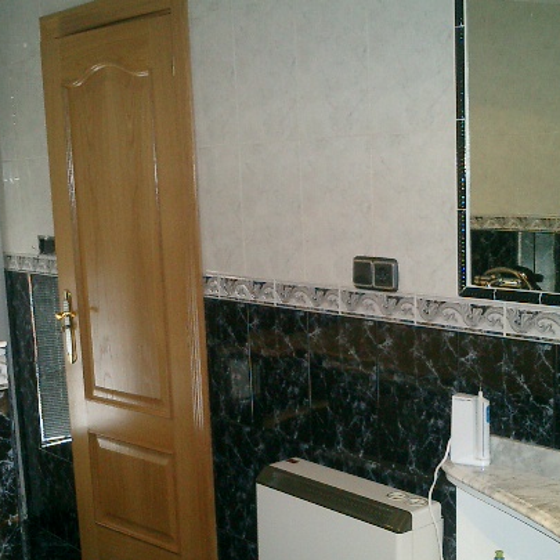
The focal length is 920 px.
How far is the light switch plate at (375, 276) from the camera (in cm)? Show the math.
Edge pixels: (352, 274), (398, 274)
True span ≈ 11.6 cm
Apparent span = 398 − 352 = 46 px
Depth = focal length × true span / apparent span = 920 × 11.6 / 46 = 232.0 cm
